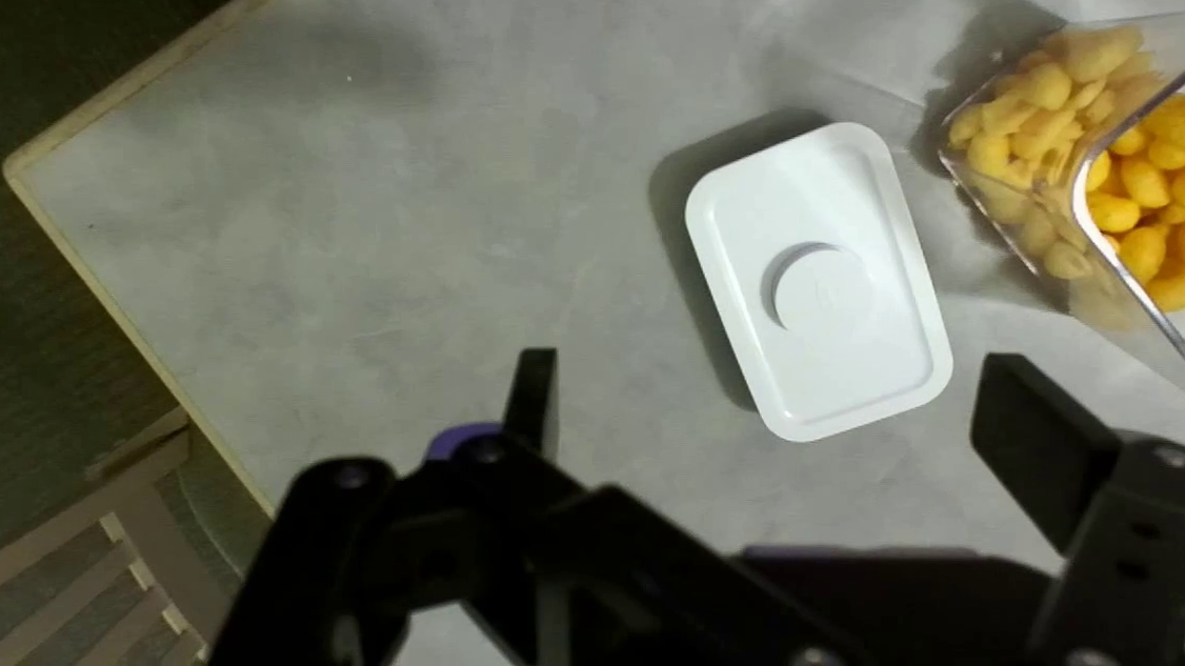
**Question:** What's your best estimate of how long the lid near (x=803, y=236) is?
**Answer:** 15.8 cm.

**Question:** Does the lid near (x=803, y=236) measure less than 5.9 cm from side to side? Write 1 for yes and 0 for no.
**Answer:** 0

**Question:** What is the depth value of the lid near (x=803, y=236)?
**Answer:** 39.2 cm.

